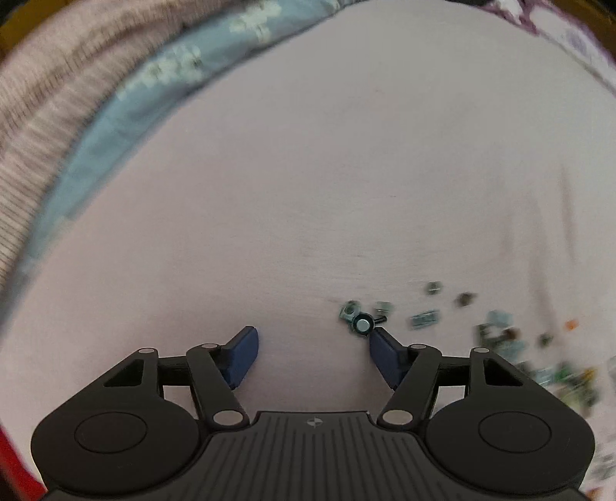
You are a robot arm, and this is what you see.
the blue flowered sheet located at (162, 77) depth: 9.1in
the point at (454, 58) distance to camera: 13.8in
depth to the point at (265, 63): 12.2in
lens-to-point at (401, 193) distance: 8.4in
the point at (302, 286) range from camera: 7.2in
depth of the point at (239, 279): 7.3in
